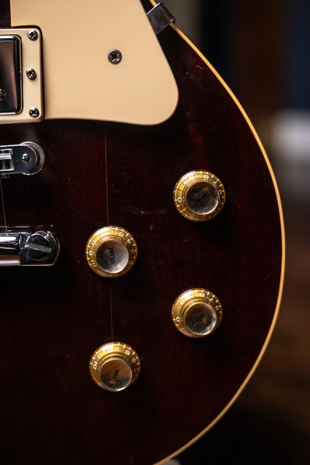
I'm wondering whether the knob with numbers at pixel (199, 195) is less wide than 5 centimetres. Answer yes or no.
=> Yes.
Say the depth of the knob with numbers at pixel (199, 195). In cm, please. A rough figure will do. Say it as you would aloud.
=> Twenty-seven centimetres.
